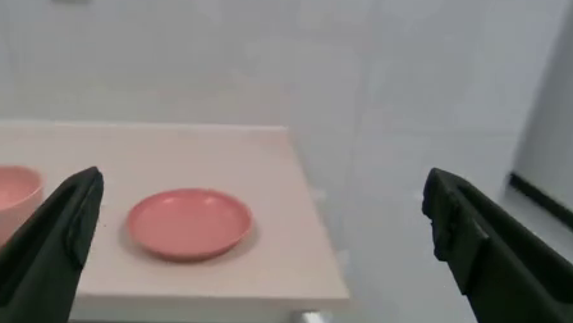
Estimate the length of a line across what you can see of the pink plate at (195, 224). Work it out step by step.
Physical size ≈ 16.4 cm
Edge pixels: (127, 224), (251, 224)
Size in the image = 251 − 127 = 124 px
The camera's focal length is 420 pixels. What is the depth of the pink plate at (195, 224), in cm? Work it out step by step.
Distance = focal length × physical size / size in the image = 420 × 16.4 / 124 = 55.5 cm
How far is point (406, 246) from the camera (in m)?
1.167
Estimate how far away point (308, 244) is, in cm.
54.2
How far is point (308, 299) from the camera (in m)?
0.454
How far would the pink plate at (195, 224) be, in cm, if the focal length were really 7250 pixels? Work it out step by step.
Distance = focal length × physical size / size in the image = 7250 × 16.4 / 124 = 958.9 cm
